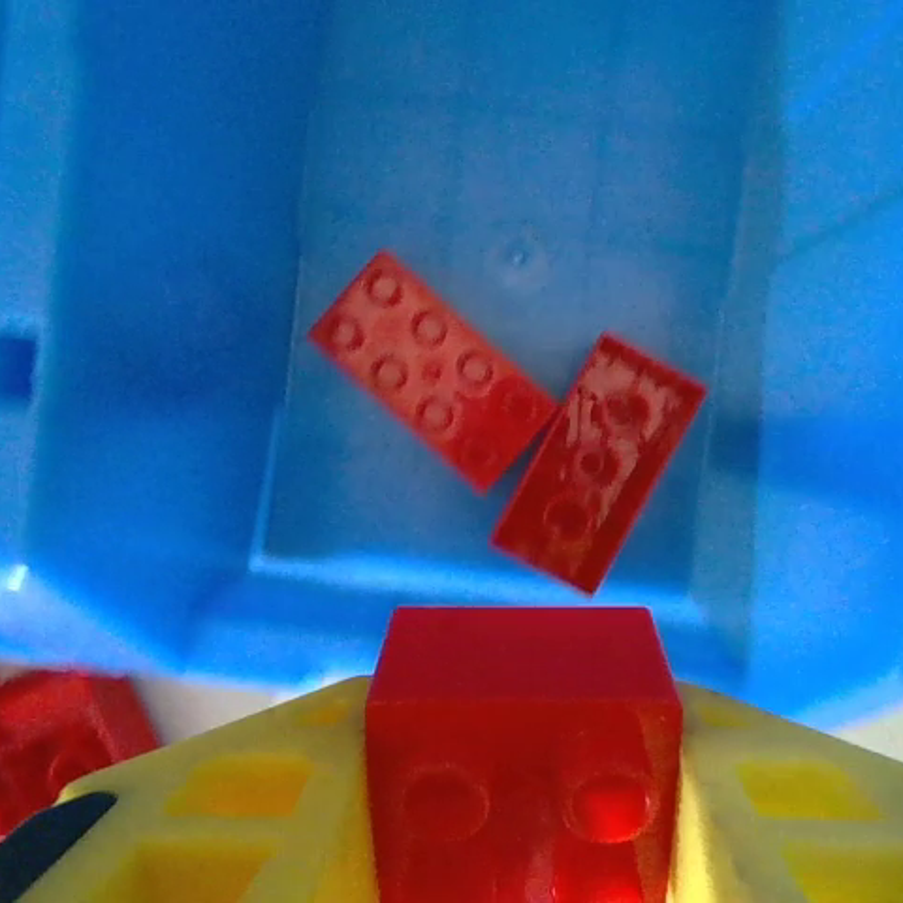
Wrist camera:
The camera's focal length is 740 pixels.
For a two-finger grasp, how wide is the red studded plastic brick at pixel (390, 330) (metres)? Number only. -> 0.030
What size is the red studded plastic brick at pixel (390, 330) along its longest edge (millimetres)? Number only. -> 62
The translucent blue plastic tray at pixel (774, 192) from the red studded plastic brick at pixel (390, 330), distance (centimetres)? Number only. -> 10.7
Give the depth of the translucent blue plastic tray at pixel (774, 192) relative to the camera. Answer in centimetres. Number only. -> 19.3
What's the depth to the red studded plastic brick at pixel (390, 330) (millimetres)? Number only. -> 195
